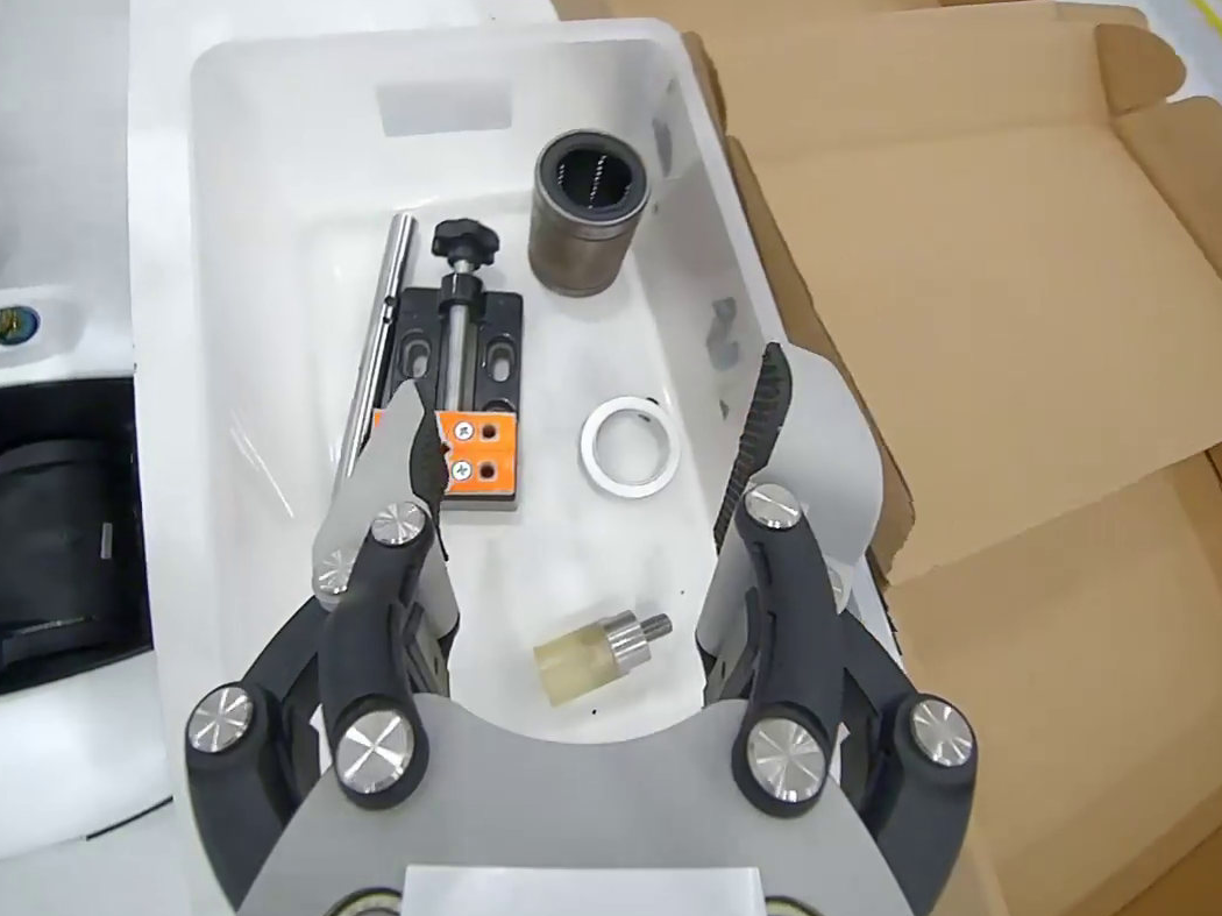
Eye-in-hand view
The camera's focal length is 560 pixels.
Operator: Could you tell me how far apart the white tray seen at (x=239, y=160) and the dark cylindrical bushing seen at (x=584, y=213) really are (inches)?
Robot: Approximately 5.7 in.
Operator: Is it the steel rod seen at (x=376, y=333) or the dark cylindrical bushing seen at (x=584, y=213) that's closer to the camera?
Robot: The dark cylindrical bushing.
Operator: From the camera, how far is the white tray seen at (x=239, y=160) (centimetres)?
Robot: Approximately 23.5 cm.
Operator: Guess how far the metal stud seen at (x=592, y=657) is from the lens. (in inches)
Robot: Approximately 9.3 in.
